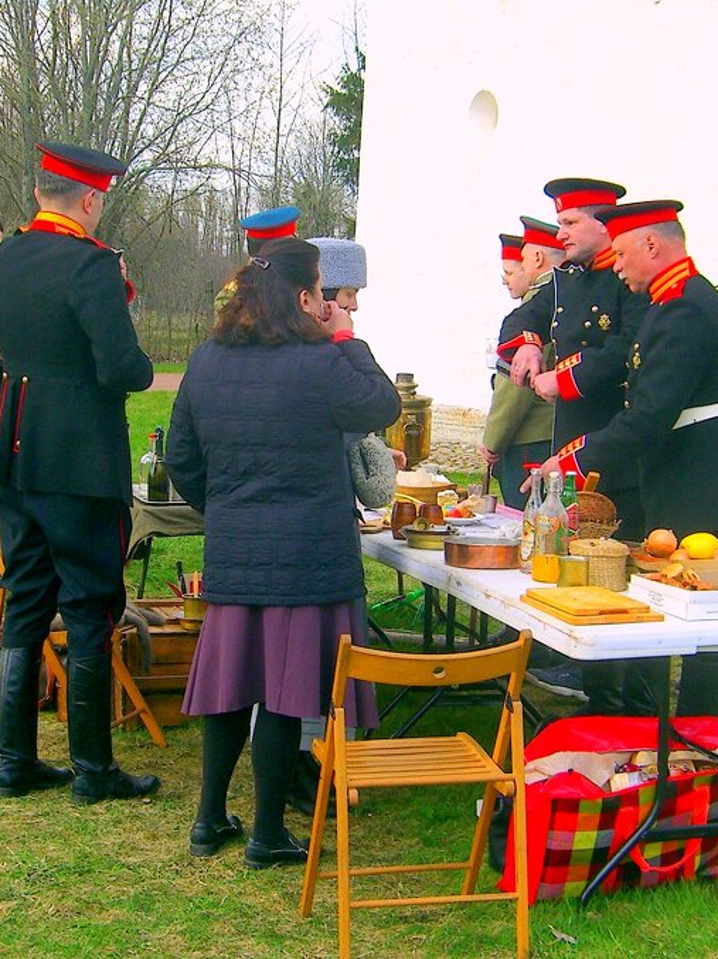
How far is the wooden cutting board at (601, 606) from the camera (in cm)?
378.9
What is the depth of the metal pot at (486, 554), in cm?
446.9
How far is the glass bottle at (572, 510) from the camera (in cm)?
434.0
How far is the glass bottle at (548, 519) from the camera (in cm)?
424.2
